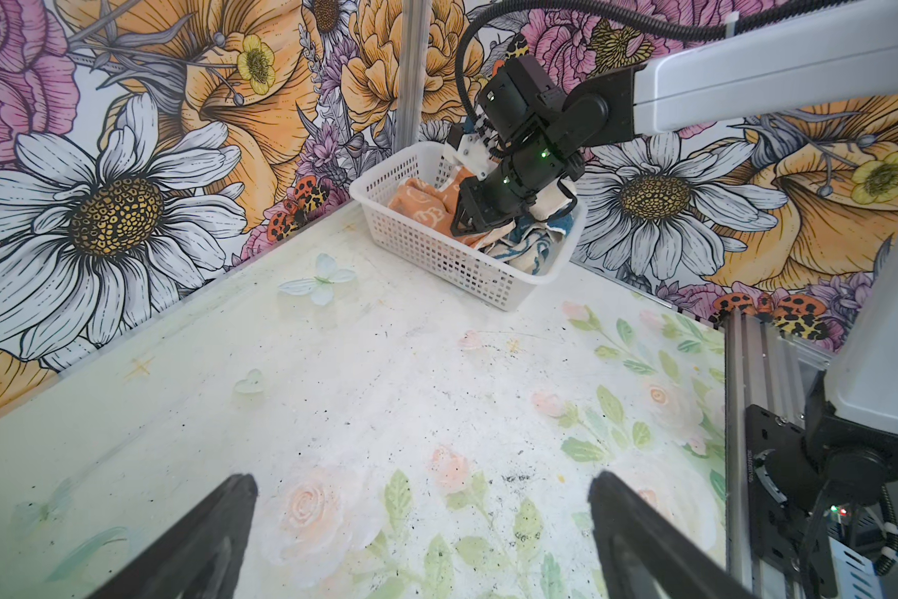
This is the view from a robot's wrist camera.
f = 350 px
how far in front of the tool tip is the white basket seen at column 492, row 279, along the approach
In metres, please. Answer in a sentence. Along where the gripper points, the separation between its tips and the white basket seen at column 492, row 279 is 0.403 m.
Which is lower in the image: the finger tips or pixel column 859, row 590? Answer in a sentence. Pixel column 859, row 590 is lower in the image.
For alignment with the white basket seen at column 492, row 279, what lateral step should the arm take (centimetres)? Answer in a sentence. To line the gripper up with the white basket seen at column 492, row 279, it needs to move 10.7 cm right.
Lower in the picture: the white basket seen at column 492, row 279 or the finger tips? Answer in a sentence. The finger tips are lower in the picture.
